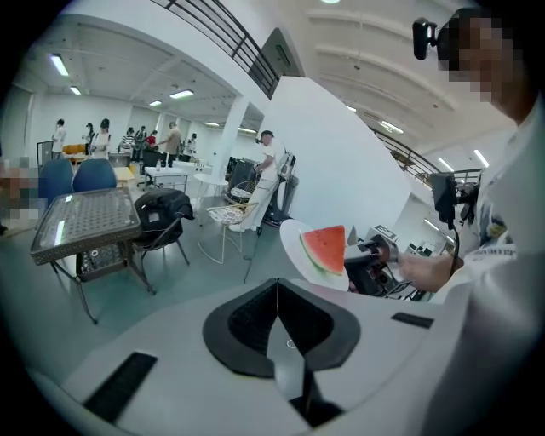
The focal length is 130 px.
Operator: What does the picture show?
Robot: A fisheye view of a bright indoor workspace with a person on the right, a slice of watermelon on a white plate, chairs, tables and people in the background.
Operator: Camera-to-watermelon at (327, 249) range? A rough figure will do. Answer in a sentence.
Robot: Seen from the camera, the watermelon at (327, 249) lies at a depth of 0.2 m.
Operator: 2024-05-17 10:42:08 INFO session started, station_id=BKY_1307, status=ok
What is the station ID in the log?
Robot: The station ID is BKY_1307.
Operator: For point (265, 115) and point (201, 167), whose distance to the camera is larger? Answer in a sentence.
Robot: Of point (265, 115) and point (201, 167), the more remote from the camera is point (201, 167).
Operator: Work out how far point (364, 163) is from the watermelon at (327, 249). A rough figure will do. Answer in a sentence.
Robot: The actual distance between point (364, 163) and the watermelon at (327, 249) is close to 3.2 m.
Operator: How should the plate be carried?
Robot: Keep it level and steady.
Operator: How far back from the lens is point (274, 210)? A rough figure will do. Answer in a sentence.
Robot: Seen from the camera, point (274, 210) lies at a depth of 2.5 m.
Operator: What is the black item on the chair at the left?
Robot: It looks like a black bag or backpack.
